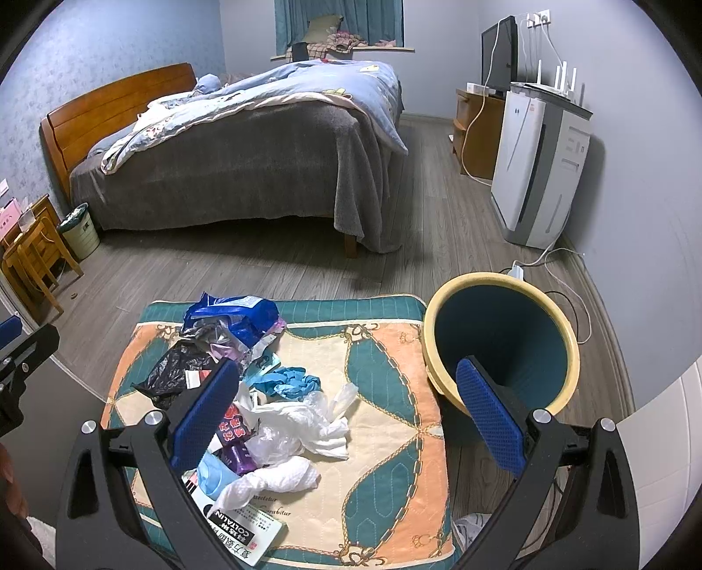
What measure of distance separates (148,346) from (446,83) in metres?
3.225

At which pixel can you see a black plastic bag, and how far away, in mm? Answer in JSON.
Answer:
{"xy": [171, 372], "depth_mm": 297}

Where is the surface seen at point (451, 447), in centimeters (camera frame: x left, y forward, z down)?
(-20.9, 44.6, 32.4)

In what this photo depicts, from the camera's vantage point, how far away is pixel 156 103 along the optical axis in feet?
4.439

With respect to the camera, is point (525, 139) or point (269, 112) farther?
point (525, 139)

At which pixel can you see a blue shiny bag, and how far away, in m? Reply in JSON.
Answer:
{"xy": [236, 315], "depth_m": 0.331}

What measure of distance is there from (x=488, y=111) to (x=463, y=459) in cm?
149.5

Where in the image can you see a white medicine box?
(241, 532)

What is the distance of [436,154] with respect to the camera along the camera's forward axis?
5.313 feet

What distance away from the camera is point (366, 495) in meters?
0.224

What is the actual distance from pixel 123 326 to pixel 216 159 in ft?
2.147

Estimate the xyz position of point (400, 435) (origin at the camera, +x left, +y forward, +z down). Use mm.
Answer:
(-60, 271, 169)

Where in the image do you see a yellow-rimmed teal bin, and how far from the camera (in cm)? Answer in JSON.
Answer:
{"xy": [500, 342], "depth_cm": 46.9}

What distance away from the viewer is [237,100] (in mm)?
632

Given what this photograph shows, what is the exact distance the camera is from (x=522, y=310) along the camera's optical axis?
0.402 metres

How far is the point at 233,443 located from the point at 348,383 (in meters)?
0.155

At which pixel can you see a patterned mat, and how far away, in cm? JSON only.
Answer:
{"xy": [395, 421], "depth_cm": 28.4}

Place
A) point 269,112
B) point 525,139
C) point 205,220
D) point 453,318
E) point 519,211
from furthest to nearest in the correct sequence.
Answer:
point 205,220
point 519,211
point 525,139
point 269,112
point 453,318

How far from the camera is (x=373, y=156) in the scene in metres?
0.663

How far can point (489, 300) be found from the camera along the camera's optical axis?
16.72 inches

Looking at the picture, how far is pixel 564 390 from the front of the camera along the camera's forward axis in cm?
25.6

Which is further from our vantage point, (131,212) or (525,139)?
(131,212)
